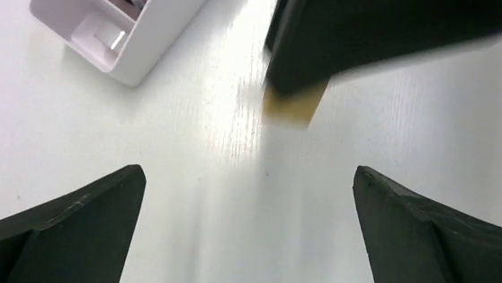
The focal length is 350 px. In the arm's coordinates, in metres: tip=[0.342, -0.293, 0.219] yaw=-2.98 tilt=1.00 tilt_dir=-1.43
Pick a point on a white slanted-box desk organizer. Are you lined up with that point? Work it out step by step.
White slanted-box desk organizer: pixel (163, 13)
Spot straight below the gripper: (250, 175)
Gap right in the picture ≈ -0.075 m
Gap up in the picture ≈ 0.140 m
Picture right, in the arm's axes = (cos(yaw), sin(yaw)) = (cos(-2.98), sin(-2.98)) = (-0.987, -0.161)
Picture up, in the arm's axes = (-sin(yaw), cos(yaw)) = (0.161, -0.987)
Move = gap right · picture right + gap up · picture up = -0.075 · (-0.987, -0.161) + 0.140 · (0.161, -0.987) = (0.097, -0.126) m
Target = tip + move = (0.342, -0.293) + (0.097, -0.126) = (0.439, -0.419) m
Length of the move = √(0.097² + (-0.126)²) = 0.159 m
Lined up (within 0.02 m)? 0.159 ≥ 0.02, so no
